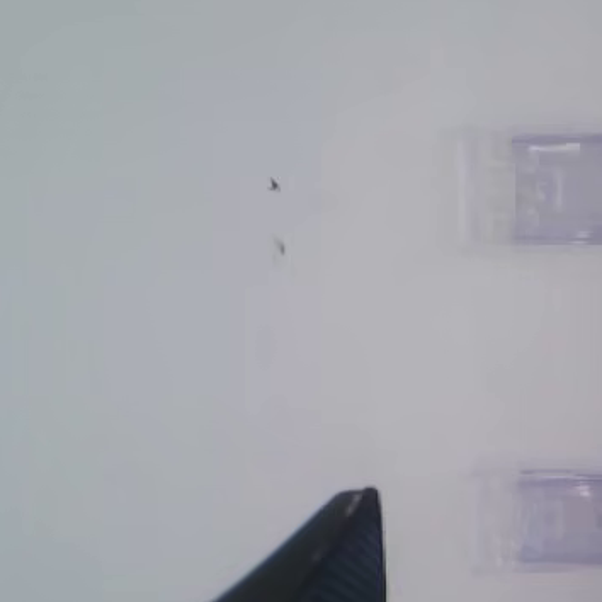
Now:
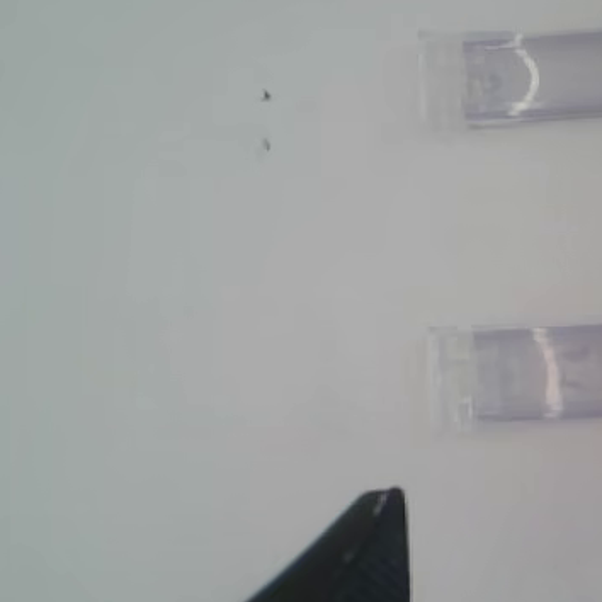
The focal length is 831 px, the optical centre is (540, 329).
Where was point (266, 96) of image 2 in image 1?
[274, 185]
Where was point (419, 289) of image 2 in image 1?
[458, 426]
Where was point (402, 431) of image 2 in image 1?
[442, 561]
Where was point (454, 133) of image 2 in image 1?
[500, 253]
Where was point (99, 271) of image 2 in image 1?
[109, 382]
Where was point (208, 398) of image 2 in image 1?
[243, 518]
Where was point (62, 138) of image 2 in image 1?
[36, 226]
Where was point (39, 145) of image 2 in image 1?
[12, 233]
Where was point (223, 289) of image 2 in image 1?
[247, 411]
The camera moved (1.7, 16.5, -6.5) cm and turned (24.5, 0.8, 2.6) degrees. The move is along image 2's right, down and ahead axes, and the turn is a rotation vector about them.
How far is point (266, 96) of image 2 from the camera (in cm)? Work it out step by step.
Match in image 1: (274, 185)
Lens distortion: small
With the camera's turn undone = (274, 185) rotated by (-24.5, -0.8, -2.6) degrees = (257, 560)
Parallax in y = 560 - 96 = 464 px
Pixels from centre = 560 - 329 = 231 px
Depth = (focal length × move down - pixels from centre × move ahead) / parallax = (831 × 16.5 - 231 × (-6.5)) / 464 = (13711.5 - (-1501.5)) / 464 = 15213 / 464 = 32.8 cm
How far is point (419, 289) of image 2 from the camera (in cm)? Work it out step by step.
Match in image 1: (458, 426)
Lens distortion: small
With the camera's turn undone = (458, 426) rotated by (-24.5, -0.8, -2.6) degrees = (446, 837)
Parallax in y = 837 - 289 = 548 px
Pixels from centre = 837 - 329 = 508 px
Depth = (focal length × move down - pixels from centre × move ahead) / parallax = (831 × 16.5 - 508 × (-6.5)) / 548 = (13711.5 - (-3302)) / 548 = 17013.5 / 548 = 31.0 cm
